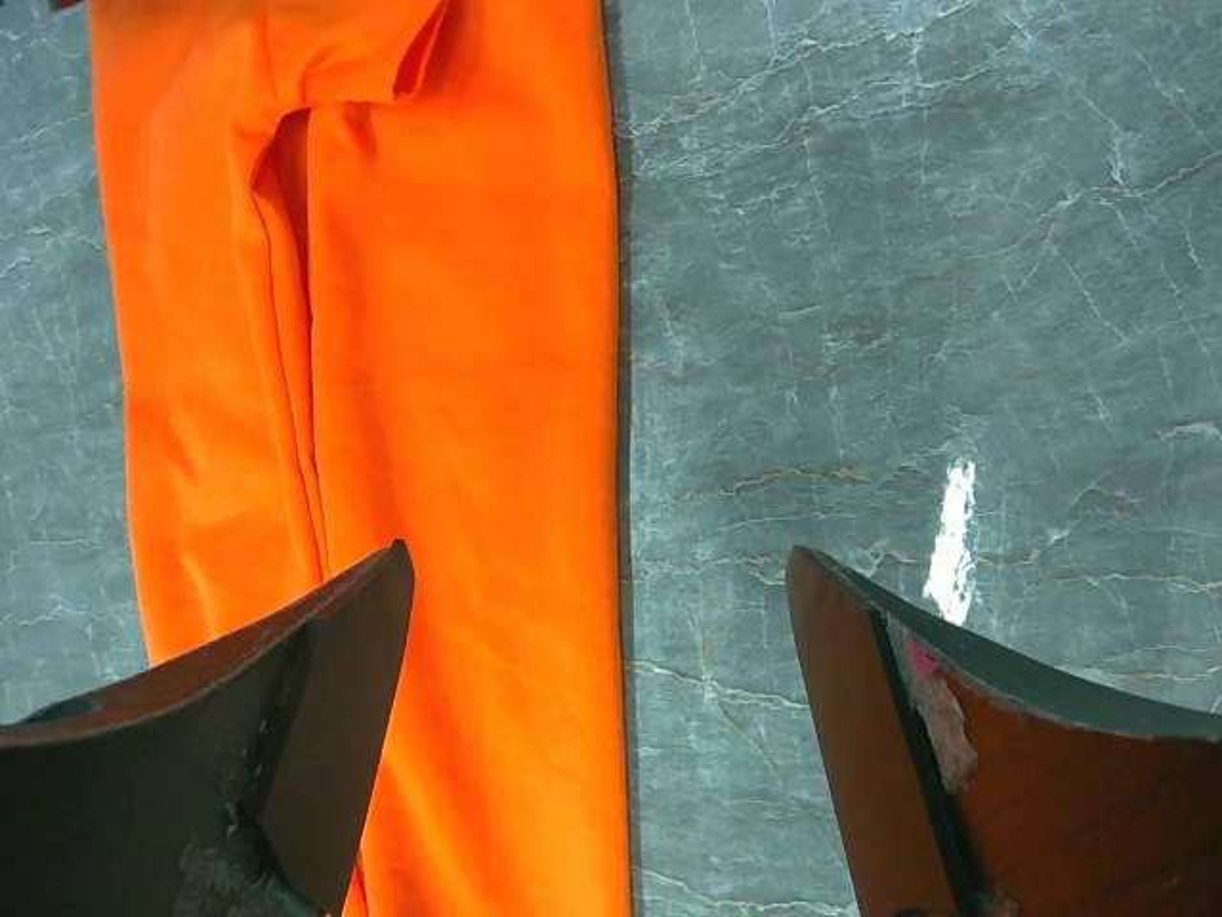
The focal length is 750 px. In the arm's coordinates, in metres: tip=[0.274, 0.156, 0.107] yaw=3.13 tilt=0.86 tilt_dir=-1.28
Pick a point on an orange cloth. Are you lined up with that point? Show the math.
Orange cloth: pixel (358, 195)
Going straight down, the gripper lands at: (700, 509)
Offset right in the image ~ -0.114 m
Offset up in the image ~ 0.107 m
Image right, in the arm's axes = (cos(yaw), sin(yaw)) = (cos(3.13), sin(3.13)) = (-1.000, 0.012)
Image up, in the arm's axes = (-sin(yaw), cos(yaw)) = (-0.012, -1.000)
Move = offset right * image right + offset up * image up = -0.114 * (-1.000, 0.012) + 0.107 * (-0.012, -1.000) = (0.113, -0.108) m
Goal = tip + move = (0.274, 0.156) + (0.113, -0.108) = (0.387, 0.048) m
Distance to move = sqrt(0.113**2 + (-0.108)**2) = 0.156 m
Lined up (within 0.02 m)? 0.156 >= 0.02, so no
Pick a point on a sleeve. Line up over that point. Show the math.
Sleeve: pixel (333, 48)
Going straight down, the gripper lands at: (700, 509)
Offset right in the image ~ -0.110 m
Offset up in the image ~ 0.148 m
Image right, in the arm's axes = (cos(yaw), sin(yaw)) = (cos(3.13), sin(3.13)) = (-1.000, 0.012)
Image up, in the arm's axes = (-sin(yaw), cos(yaw)) = (-0.012, -1.000)
Move = offset right * image right + offset up * image up = -0.110 * (-1.000, 0.012) + 0.148 * (-0.012, -1.000) = (0.108, -0.149) m
Goal = tip + move = (0.274, 0.156) + (0.108, -0.149) = (0.382, 0.007) m
Distance to move = sqrt(0.108**2 + (-0.149)**2) = 0.184 m
Lined up to begin with (within 0.02 m)? 0.184 >= 0.02, so no
